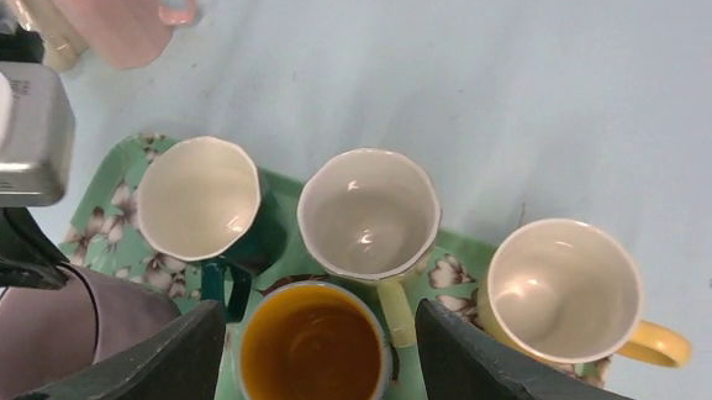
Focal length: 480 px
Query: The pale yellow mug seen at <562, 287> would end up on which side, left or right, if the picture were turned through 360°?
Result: right
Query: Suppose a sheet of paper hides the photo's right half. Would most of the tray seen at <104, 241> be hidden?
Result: no
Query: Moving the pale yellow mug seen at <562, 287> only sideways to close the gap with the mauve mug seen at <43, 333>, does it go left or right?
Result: left
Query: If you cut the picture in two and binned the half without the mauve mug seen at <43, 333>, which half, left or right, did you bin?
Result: right
